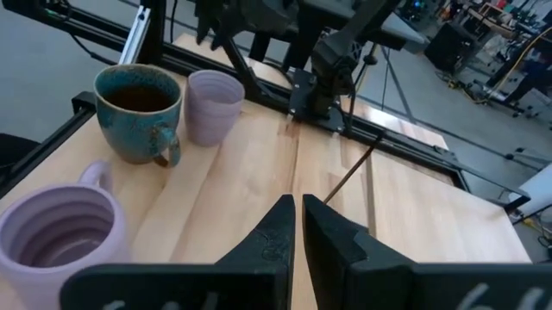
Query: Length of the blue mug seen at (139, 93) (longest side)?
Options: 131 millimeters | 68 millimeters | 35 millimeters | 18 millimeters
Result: 131 millimeters
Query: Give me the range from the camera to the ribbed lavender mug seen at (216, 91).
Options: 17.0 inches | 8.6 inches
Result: 17.0 inches
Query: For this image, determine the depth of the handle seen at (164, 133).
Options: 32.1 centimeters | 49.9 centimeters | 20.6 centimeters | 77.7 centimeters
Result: 32.1 centimeters
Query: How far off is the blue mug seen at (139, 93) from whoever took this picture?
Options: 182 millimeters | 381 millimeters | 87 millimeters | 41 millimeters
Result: 381 millimeters
